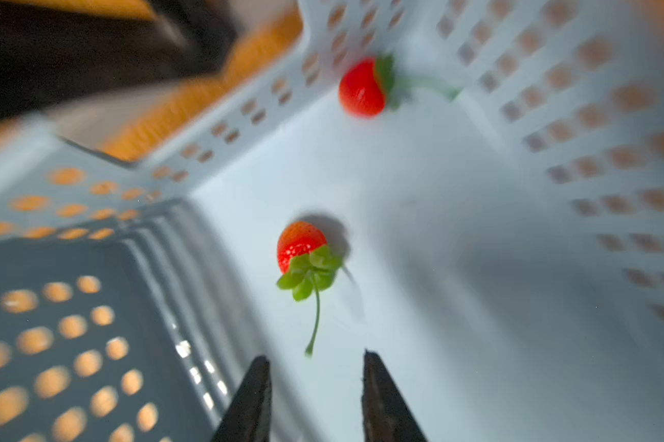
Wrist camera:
The Euclidean distance from the gripper fingertips to the strawberry at (309, 264) is six centimetres.
